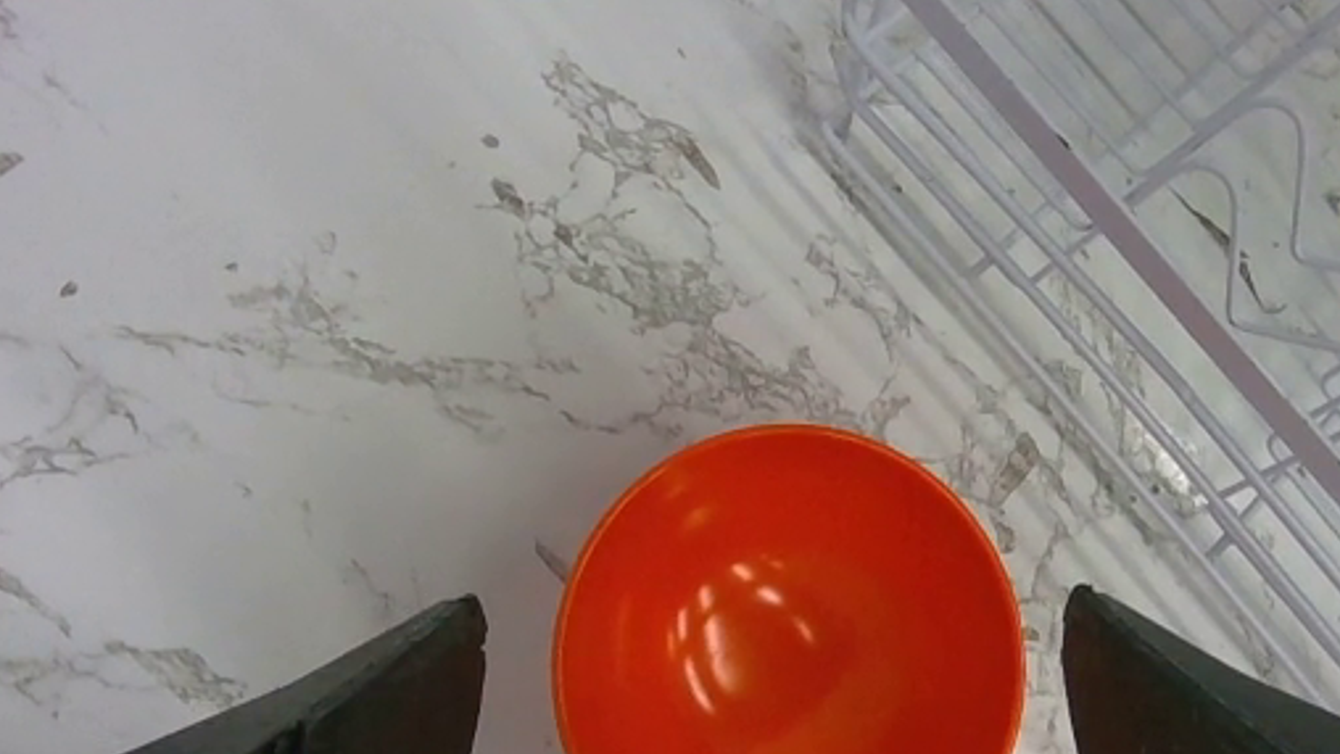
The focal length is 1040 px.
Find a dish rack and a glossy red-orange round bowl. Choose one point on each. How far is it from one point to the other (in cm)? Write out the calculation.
Dish rack: pixel (1238, 133), depth ≈ 36.7 cm
Glossy red-orange round bowl: pixel (787, 660), depth ≈ 27.1 cm
Offset across the image ≈ 23.6 cm
Depth offset = 36.7 − 27.1 = 9.6 cm
Distance = √(offset across the image² + depth offset²) = √(23.6² + 9.6²) = 25.5 cm
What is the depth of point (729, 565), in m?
0.266
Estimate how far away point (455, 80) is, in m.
0.303
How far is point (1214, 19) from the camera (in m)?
0.373
